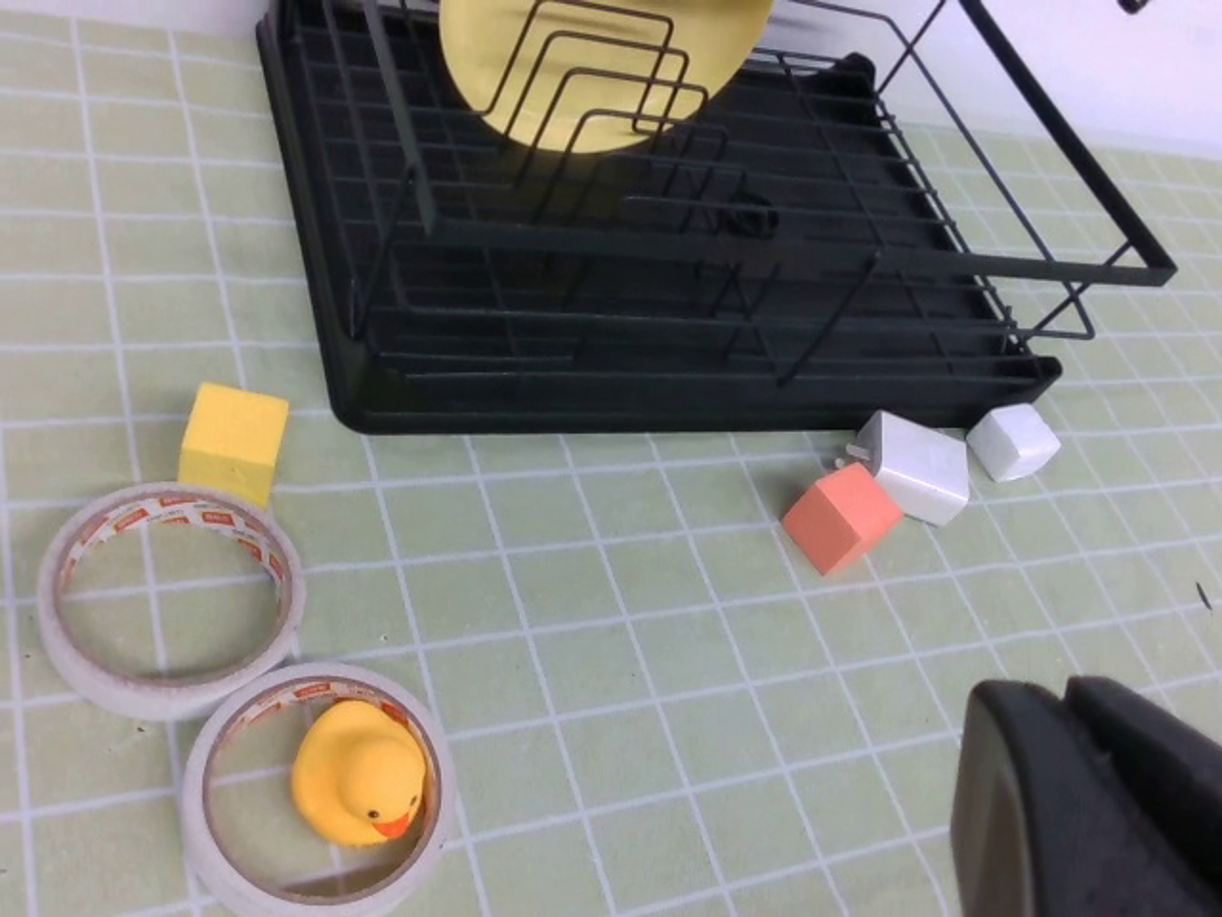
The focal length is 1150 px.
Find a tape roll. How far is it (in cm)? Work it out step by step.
Location: (149, 505)
Endpoints: (170, 484), (170, 719)
Span in the image = 719 - 484 = 235 px
Real span ~ 9.4 cm
Depth = focal length * real span / span in the image = 1150 * 9.4 / 235 = 46.0 cm
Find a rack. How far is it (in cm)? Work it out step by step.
Location: (680, 295)
Endpoints: (296, 215), (1135, 215)
Span in the image = 1135 - 296 = 839 px
Real span ~ 44.9 cm
Depth = focal length * real span / span in the image = 1150 * 44.9 / 839 = 61.5 cm
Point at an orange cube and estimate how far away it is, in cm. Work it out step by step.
Location: (842, 516)
Endpoints: (803, 550), (880, 484)
Span in the image = sqrt((880 - 803)**2 + (550 - 484)**2) = 101 px
Real span ~ 5.0 cm
Depth = focal length * real span / span in the image = 1150 * 5.0 / 101 = 56.9 cm
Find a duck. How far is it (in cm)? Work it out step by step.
Location: (358, 765)
Endpoints: (300, 744), (418, 810)
Span in the image = sqrt((418 - 300)**2 + (810 - 744)**2) = 135 px
Real span ~ 5.1 cm
Depth = focal length * real span / span in the image = 1150 * 5.1 / 135 = 43.4 cm
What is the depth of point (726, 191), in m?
0.726
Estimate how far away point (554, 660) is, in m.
0.492
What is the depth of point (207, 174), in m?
0.593
